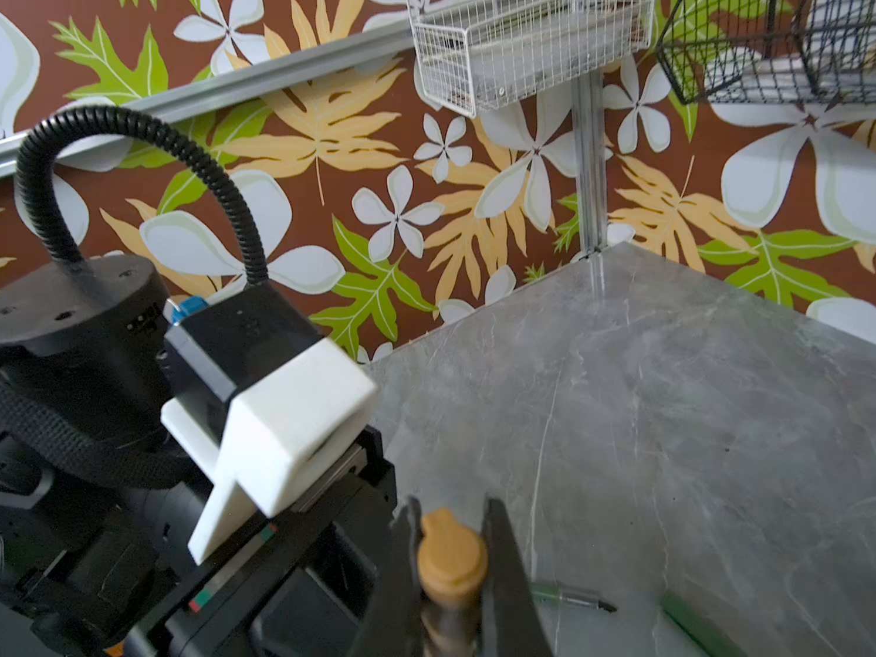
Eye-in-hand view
The real-world width of the orange-brown cap is close to 12 mm.
Of the two, the green pen at (550, 592) and the orange-brown cap, the one nearest the camera is the orange-brown cap.
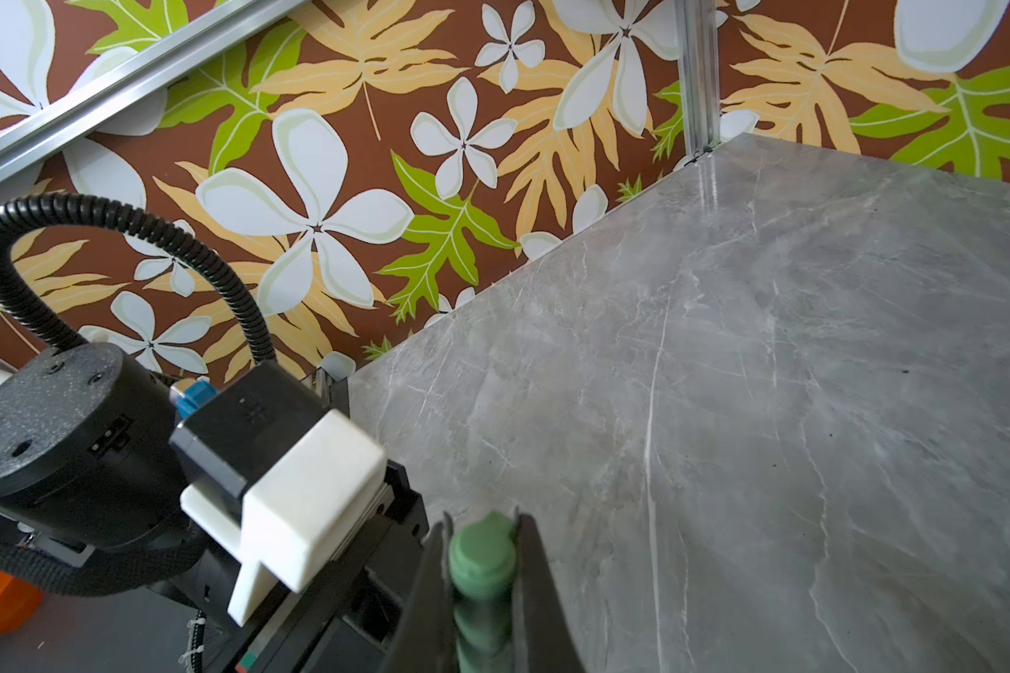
The real-world width of the green cap at (480, 556) is close to 13 mm.
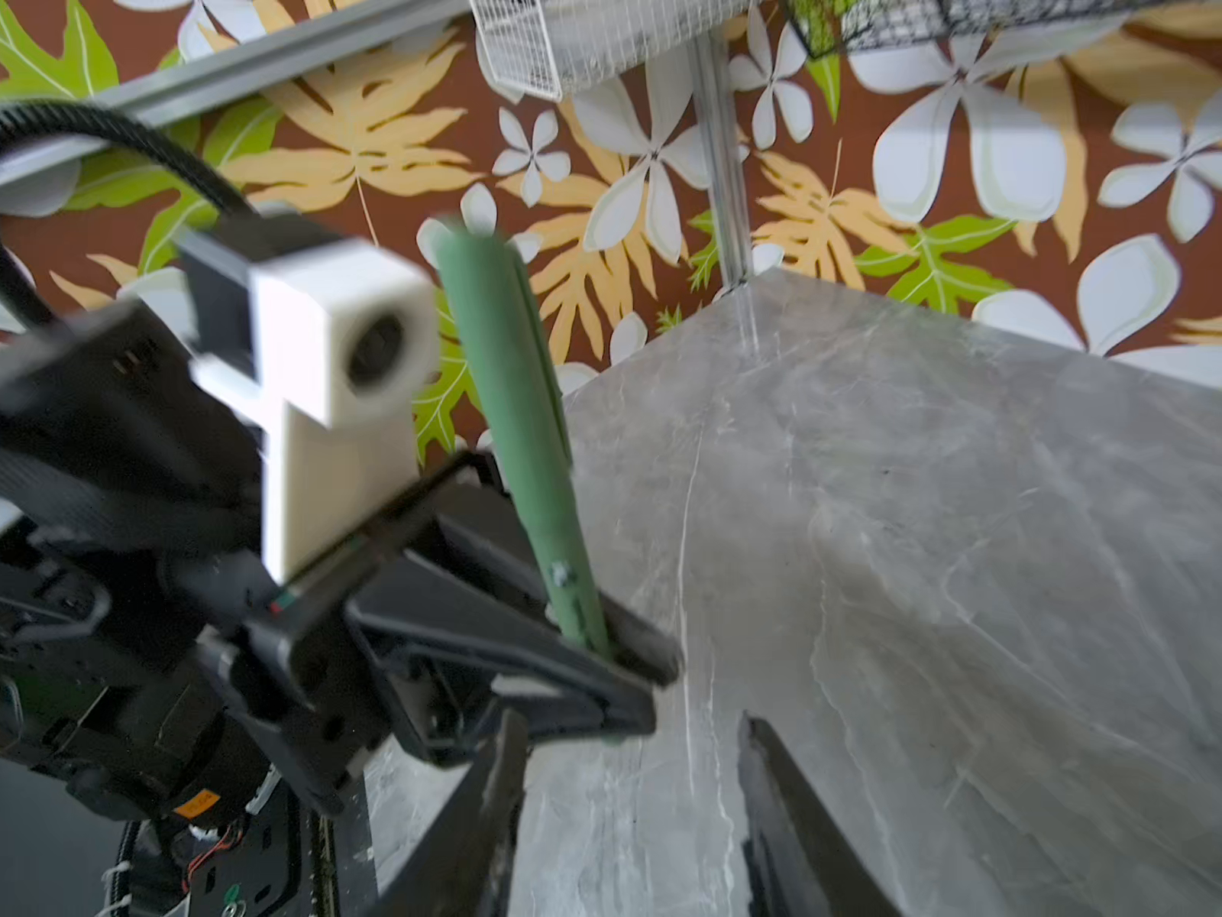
The real-world width of the green pen is close to 15 mm.
